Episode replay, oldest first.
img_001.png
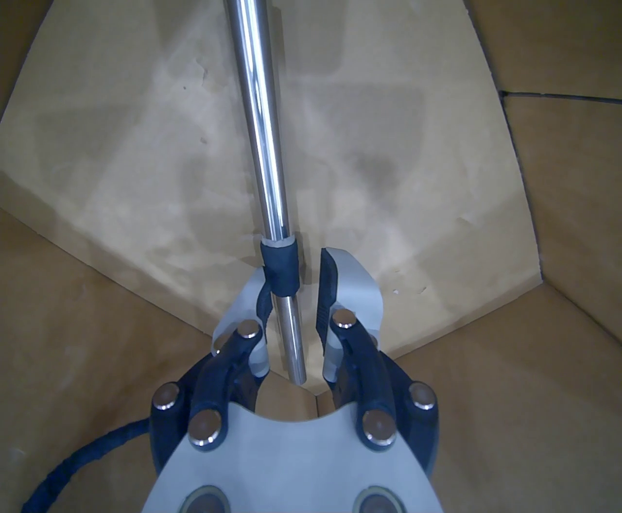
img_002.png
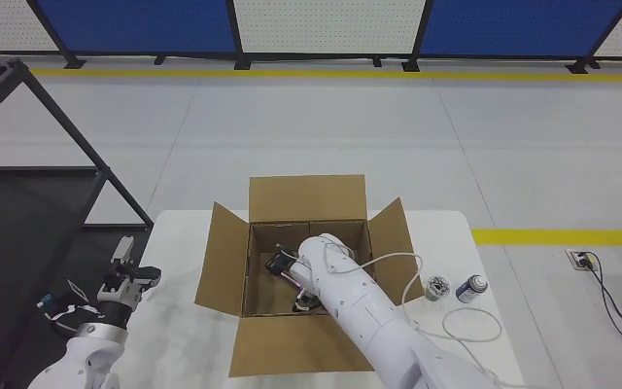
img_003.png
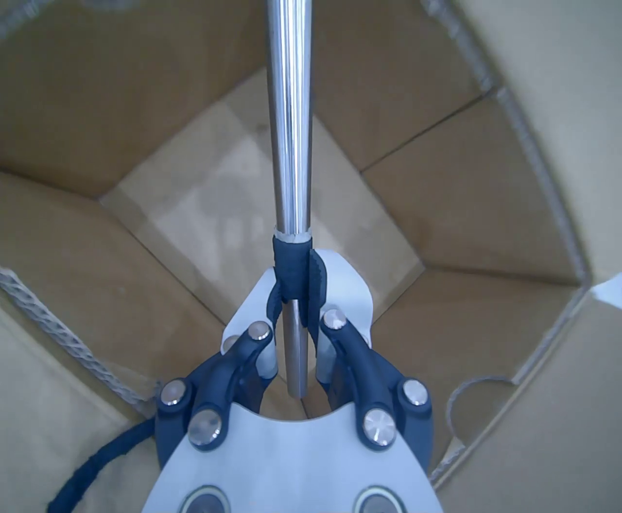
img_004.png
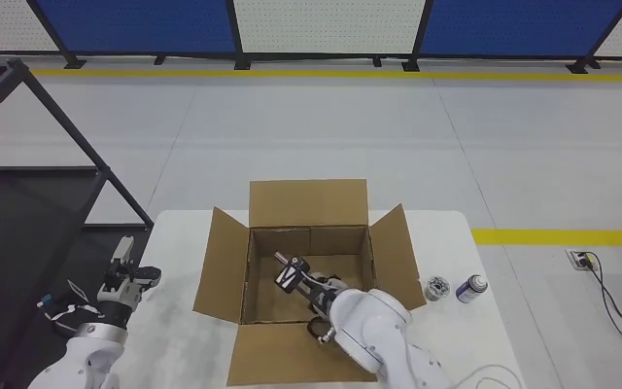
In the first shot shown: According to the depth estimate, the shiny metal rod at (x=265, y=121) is 3 inches from the camera.
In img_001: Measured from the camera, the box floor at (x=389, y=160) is 5 inches away.
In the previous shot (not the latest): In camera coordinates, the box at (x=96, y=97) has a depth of 5 inches.
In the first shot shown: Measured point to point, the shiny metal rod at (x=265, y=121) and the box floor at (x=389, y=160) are 3 inches apart.
